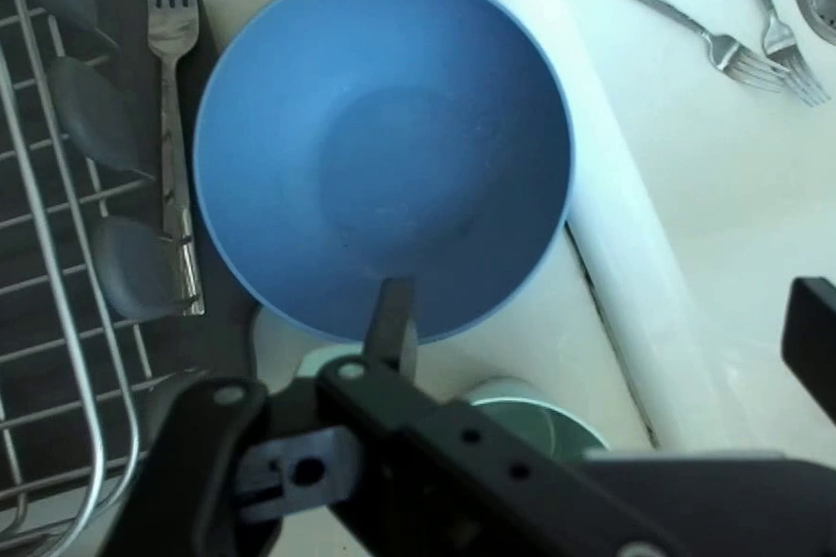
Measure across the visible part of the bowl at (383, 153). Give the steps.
Real size: about 16.4 cm
Edges: (193, 151), (573, 156)
Size in pixels = sqrt((573 - 193)^2 + (156 - 151)^2) = 380 px
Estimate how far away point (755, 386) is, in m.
0.365
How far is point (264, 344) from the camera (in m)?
0.362
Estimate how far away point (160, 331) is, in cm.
33.4
